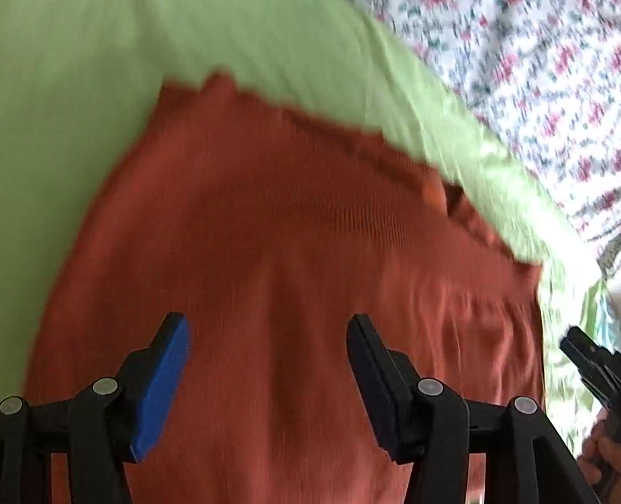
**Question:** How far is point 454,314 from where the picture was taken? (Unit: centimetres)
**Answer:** 30 centimetres.

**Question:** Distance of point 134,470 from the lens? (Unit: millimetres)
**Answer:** 117 millimetres.

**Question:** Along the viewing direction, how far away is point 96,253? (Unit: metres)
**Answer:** 0.14 metres.

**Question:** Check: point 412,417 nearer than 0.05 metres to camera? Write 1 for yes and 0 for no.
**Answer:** 0

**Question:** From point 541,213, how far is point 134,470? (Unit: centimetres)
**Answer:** 63 centimetres.

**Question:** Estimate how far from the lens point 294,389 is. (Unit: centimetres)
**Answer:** 17 centimetres.

